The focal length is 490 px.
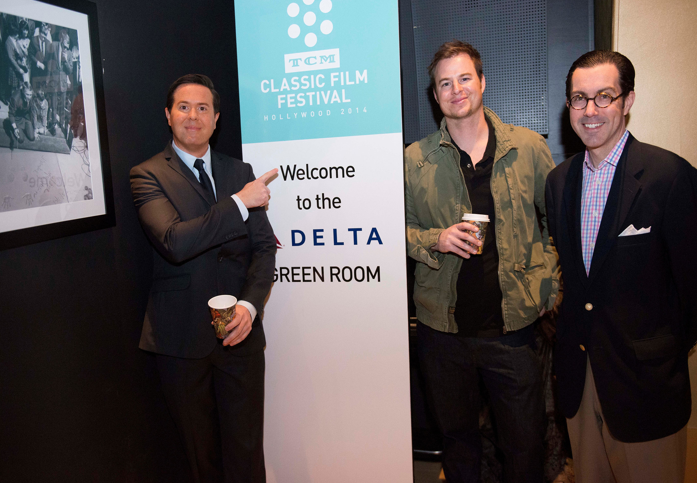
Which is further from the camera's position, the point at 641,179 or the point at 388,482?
the point at 388,482

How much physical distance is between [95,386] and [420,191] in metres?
1.59

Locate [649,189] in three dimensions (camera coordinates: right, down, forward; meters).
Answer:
(1.03, -0.18, 1.70)

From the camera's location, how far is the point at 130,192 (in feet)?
7.02

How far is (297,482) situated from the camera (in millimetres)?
2540

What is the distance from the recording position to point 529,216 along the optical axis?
217 cm

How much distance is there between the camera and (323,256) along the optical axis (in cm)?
241

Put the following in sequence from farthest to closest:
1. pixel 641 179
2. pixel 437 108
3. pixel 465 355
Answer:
pixel 437 108 → pixel 465 355 → pixel 641 179

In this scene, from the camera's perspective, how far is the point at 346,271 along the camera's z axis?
239cm

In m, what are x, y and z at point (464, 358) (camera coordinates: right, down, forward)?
(0.52, 0.52, 2.19)

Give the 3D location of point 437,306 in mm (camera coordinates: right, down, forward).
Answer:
(391, 289, 2180)

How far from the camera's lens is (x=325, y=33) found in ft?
7.48

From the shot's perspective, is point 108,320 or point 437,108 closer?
point 108,320

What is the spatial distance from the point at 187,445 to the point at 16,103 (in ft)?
4.91

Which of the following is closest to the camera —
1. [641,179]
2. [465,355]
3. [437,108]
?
[641,179]

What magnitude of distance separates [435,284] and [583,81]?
0.99m

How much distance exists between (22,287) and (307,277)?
1.21 meters

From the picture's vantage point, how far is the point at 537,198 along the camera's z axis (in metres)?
2.21

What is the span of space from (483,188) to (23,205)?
69.0 inches

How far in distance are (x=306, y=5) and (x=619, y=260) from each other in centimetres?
172

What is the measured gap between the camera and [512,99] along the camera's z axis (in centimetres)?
312

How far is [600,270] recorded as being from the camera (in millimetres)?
1780

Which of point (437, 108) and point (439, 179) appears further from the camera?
point (437, 108)
